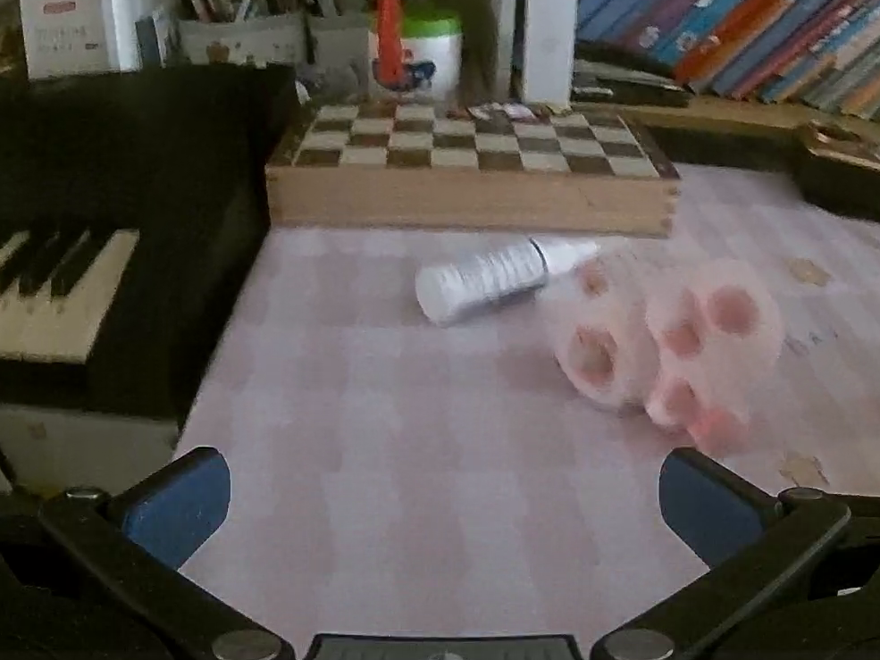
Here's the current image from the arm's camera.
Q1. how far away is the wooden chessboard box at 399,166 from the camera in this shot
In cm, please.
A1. 43.3

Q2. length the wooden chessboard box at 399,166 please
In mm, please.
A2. 279

